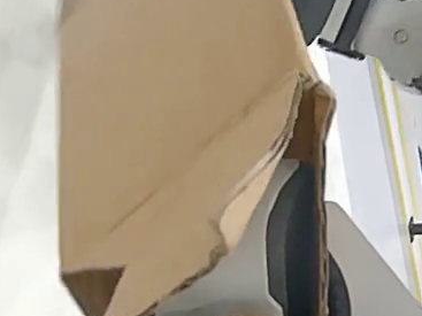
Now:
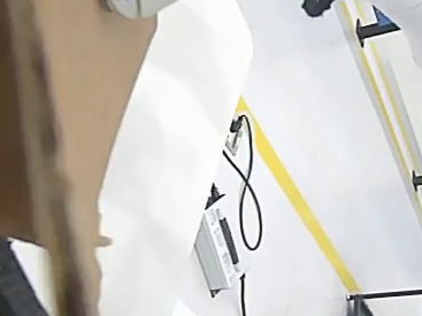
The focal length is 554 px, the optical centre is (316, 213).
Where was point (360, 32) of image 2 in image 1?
[412, 229]
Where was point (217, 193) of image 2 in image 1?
out of view
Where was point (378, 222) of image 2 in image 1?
out of view
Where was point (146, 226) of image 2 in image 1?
out of view
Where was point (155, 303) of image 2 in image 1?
out of view
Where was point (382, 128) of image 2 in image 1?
out of view
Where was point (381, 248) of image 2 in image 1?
out of view
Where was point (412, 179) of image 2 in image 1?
out of view
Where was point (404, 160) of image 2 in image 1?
out of view
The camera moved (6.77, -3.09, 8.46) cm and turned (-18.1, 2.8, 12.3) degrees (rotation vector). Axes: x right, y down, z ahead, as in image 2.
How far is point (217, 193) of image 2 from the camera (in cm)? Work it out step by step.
In image 1: out of view, so can't triangulate
Depth ≈ 166.2 cm
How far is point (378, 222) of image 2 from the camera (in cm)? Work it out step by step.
In image 1: out of view, so can't triangulate
Depth ≈ 333.5 cm
